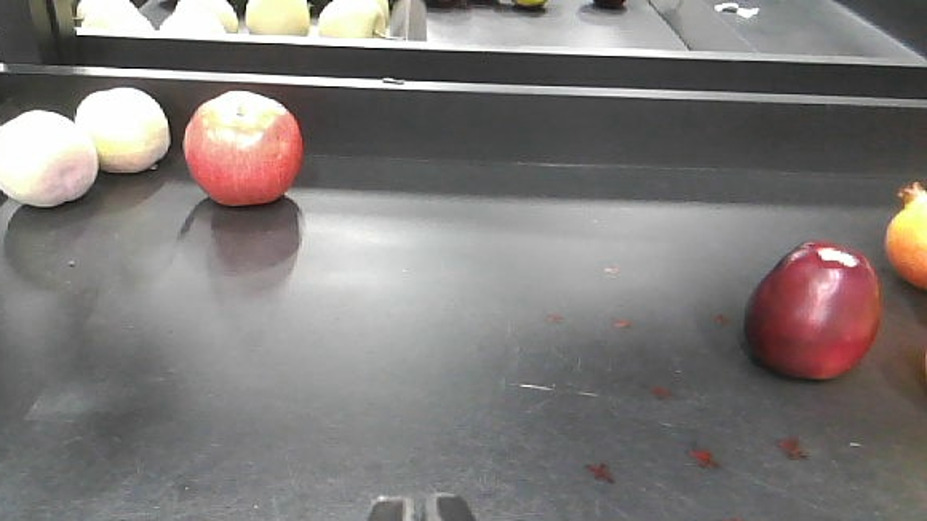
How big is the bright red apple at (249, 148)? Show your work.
Physical size ≈ 9.9 cm
Edges: (184, 148), (302, 148)
Apparent size = 302 - 184 = 118 px
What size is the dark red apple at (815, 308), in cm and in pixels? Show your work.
Physical size ≈ 8.6 cm
Edges: (793, 375), (836, 245)
Apparent size = √((836 - 793)² + (375 - 245)²) = 137 px
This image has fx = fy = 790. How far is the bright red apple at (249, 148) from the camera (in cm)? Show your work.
Depth = focal length × physical size / apparent size = 790 × 9.9 / 118 = 66.3 cm
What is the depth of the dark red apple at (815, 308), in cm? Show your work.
Depth = focal length × physical size / apparent size = 790 × 8.6 / 137 = 49.6 cm
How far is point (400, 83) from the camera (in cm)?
77.7
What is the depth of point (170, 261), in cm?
62.8
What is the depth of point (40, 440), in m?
0.456
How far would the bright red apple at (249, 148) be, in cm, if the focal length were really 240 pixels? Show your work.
Depth = focal length × physical size / apparent size = 240 × 9.9 / 118 = 20.1 cm
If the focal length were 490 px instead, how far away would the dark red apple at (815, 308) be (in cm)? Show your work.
Depth = focal length × physical size / apparent size = 490 × 8.6 / 137 = 30.8 cm
